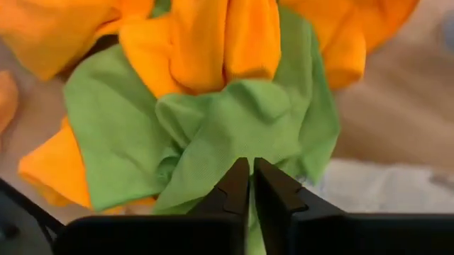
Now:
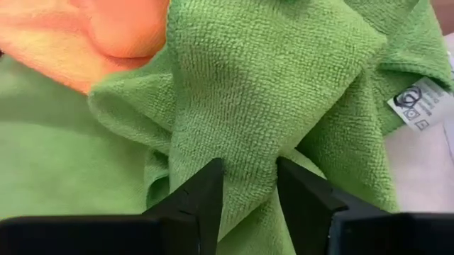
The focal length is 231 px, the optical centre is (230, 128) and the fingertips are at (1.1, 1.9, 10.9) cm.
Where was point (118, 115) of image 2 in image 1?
[167, 116]
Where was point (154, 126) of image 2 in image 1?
[181, 131]
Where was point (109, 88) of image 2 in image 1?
[169, 104]
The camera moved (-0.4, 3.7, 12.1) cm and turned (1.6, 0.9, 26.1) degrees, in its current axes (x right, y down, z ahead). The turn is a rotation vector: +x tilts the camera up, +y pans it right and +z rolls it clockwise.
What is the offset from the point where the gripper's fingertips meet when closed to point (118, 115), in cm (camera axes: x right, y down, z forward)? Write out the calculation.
Same point in image 1: (167, 116)
Lens distortion: small
Corrected for the turn = (167, 116) rotated by (-1.6, -0.9, -26.1) degrees = (166, 152)
Parallax in x = 166 - 118 = 48 px
Pixels from centre = 166 - 230 = -64 px
Depth = (focal length * move right - pixels from centre * move ahead) / parallax = (231 * (-0.4) - (-64) * 12.1) / 48 = (-92.4 - (-774.4)) / 48 = 682 / 48 = 14.2 cm
Right of the camera = (x - centre x) * depth / focal length = (118 - 230) * 14.2 / 231 = -6.9 cm
Down from the camera = (y - centre y) * depth / focal length = (115 - 128) * 14.2 / 231 = -0.8 cm
Offset = (right, down, depth) - fingertips = (-6.9, -0.8, 14.2) - (1.1, 1.9, 10.9) = (-8.0, -2.7, 3.3) cm
Would closing now pinch that exact spot? no
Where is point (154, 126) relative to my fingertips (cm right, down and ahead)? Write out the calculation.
Same point in image 1: (181, 131)
Lens distortion: small
Corrected for the turn = (181, 131) rotated by (-1.6, -0.9, -26.1) degrees = (185, 159)
Parallax in y = 159 - 126 = 33 px
Pixels from centre = 159 - 128 = 31 px
Depth = (focal length * move down - pixels from centre * move ahead) / parallax = (231 * 3.7 - 31 * 12.1) / 33 = (854.7 - 375.1) / 33 = 479.6 / 33 = 14.5 cm
Right of the camera = (x - centre x) * depth / focal length = (154 - 230) * 14.5 / 231 = -4.8 cm
Down from the camera = (y - centre y) * depth / focal length = (126 - 128) * 14.5 / 231 = -0.1 cm
Offset = (right, down, depth) - fingertips = (-4.8, -0.1, 14.5) - (1.1, 1.9, 10.9) = (-5.9, -2.0, 3.6) cm
Would closing now pinch that exact spot? no
